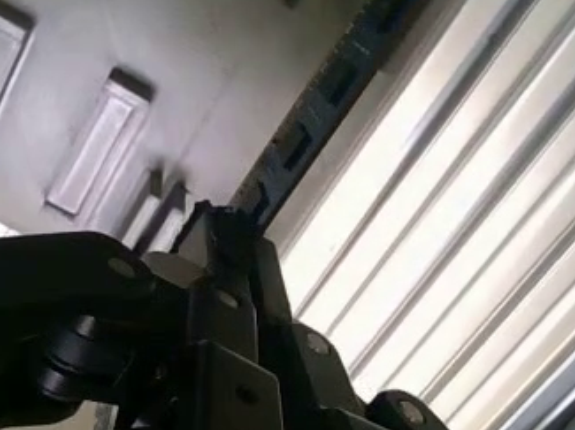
Can you estimate how far the spot at pixel (160, 262) is from the spot at pixel (368, 177) in cm? Number only.
Answer:
16.7
the spot at pixel (321, 229) vs the spot at pixel (160, 262), which is further away
Answer:
spot at pixel (321, 229)
depth from camera for the spot at pixel (367, 126)
Use cm. Number only.
Answer:
27.5
Where along the depth axis is the spot at pixel (200, 0), counting from the camera in cm? Number only.
Answer:
24.3
Estimate how far from the lens the spot at pixel (342, 374) is. Use cm. Number only.
Answer:
12.1
I want the one farther from the camera, the spot at pixel (368, 177) or the spot at pixel (197, 9).
Answer:
spot at pixel (368, 177)
